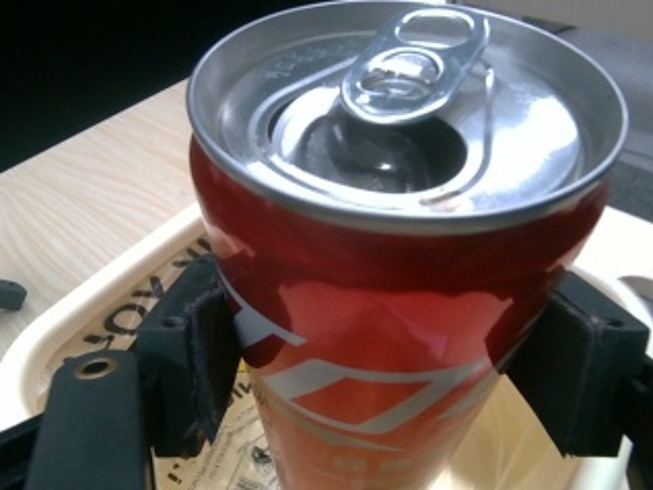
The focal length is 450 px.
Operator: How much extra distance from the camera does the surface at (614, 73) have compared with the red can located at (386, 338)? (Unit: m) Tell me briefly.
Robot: 1.602 m farther.
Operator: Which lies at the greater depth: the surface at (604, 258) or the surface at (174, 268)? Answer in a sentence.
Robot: That would be the surface at (604, 258).
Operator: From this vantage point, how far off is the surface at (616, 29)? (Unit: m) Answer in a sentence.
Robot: It's about 1.224 m away.
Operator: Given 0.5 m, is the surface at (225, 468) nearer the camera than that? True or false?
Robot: True
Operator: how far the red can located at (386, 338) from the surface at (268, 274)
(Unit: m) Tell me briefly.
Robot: Straight line: 0.018 m.
